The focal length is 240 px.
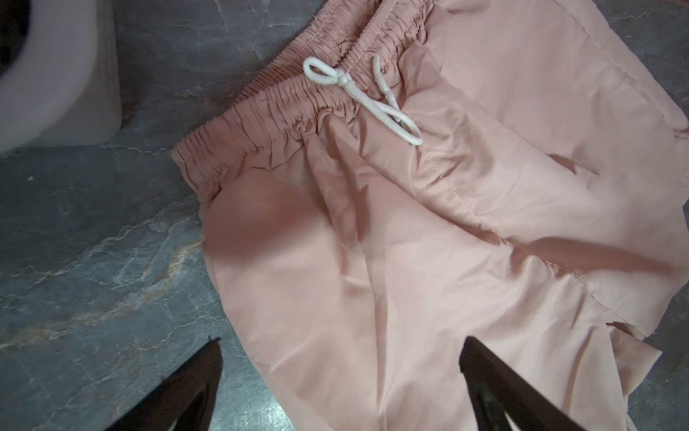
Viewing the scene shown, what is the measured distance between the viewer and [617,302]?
0.796 ft

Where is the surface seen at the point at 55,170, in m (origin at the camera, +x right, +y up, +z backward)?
(-0.174, 0.025, -0.146)

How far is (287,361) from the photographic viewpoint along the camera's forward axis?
15.4cm

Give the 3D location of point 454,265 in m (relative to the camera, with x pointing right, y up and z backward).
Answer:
(0.088, -0.038, -0.190)

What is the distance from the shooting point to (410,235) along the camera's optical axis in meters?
0.167

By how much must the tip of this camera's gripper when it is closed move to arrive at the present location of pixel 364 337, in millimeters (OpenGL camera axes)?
(16, -31, -77)

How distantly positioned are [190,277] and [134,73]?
0.132 meters

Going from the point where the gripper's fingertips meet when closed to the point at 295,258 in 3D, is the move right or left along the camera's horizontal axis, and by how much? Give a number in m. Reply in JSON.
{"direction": "left", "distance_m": 0.028}

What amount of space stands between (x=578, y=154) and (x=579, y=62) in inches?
4.23

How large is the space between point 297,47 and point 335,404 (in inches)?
9.57

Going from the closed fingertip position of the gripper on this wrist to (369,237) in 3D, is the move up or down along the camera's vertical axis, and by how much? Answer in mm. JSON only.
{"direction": "up", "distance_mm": 36}

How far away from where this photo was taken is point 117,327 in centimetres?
15.2

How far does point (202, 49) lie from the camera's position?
17.4 cm

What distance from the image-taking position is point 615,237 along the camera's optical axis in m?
0.295

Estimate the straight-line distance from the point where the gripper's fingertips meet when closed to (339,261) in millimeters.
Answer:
75

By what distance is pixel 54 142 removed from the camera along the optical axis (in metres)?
0.122

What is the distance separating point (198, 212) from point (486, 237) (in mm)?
232

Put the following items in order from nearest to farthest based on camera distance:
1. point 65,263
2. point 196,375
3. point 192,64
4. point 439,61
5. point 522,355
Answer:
point 196,375 → point 65,263 → point 192,64 → point 439,61 → point 522,355

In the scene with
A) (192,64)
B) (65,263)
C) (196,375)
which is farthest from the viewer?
(192,64)

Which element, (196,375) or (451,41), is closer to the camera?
(196,375)

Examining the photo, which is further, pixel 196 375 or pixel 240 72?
pixel 240 72

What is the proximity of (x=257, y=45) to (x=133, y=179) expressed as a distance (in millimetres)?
125

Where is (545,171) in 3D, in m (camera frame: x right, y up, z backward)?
(0.175, 0.034, -0.208)

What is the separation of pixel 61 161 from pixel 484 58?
1.115ft

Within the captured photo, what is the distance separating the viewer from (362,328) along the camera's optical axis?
0.561ft

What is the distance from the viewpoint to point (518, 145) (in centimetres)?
19.4

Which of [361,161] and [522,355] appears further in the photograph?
[522,355]
